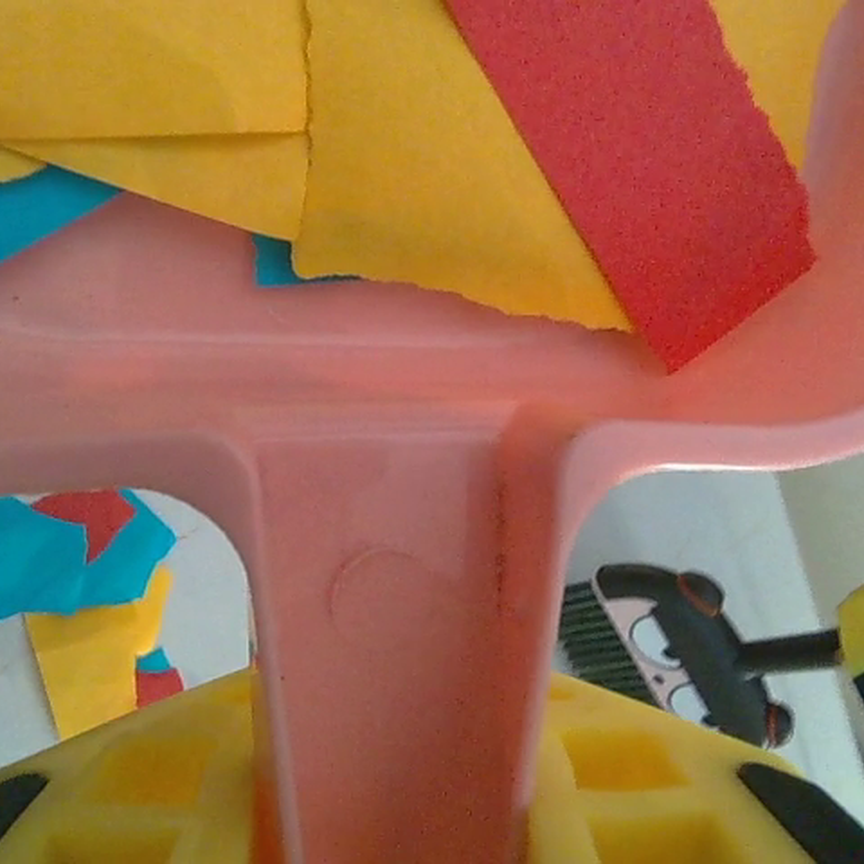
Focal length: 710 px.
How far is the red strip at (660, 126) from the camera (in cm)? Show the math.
True size ≈ 2.6 cm
Endpoints: (553, 189), (745, 78)
Apparent size = √((745 - 553)² + (189 - 78)²) = 222 px
Depth = focal length · true size / apparent size = 710 · 2.6 / 222 = 8.3 cm
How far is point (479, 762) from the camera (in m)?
0.066
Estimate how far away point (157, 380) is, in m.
0.074
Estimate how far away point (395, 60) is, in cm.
7.8
